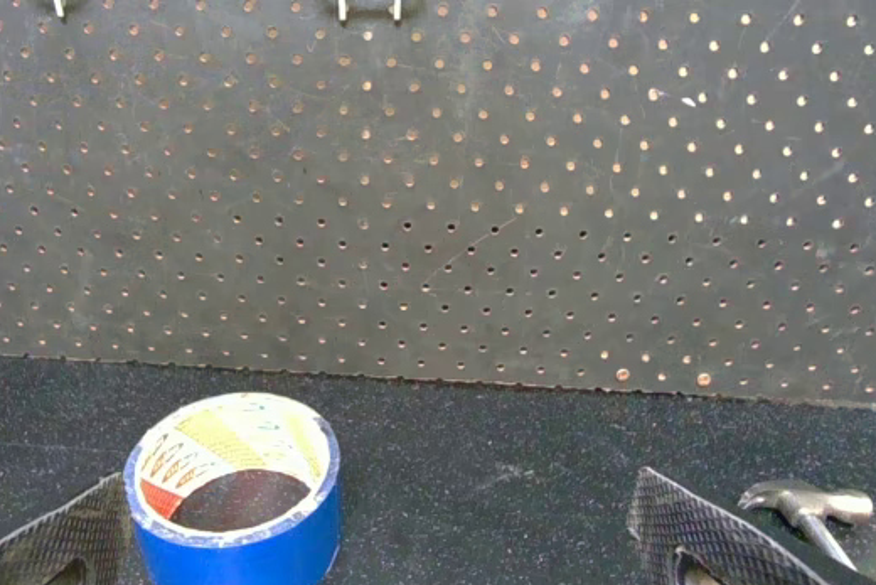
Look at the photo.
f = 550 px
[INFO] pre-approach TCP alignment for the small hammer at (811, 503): 8.2 in to the right / 5.4 in down
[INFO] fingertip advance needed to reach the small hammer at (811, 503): 4.8 in
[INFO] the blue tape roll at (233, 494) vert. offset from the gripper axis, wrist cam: 5.7 in down
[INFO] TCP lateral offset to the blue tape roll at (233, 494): 3.1 in to the left
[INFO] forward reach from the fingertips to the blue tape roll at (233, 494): 5.1 in
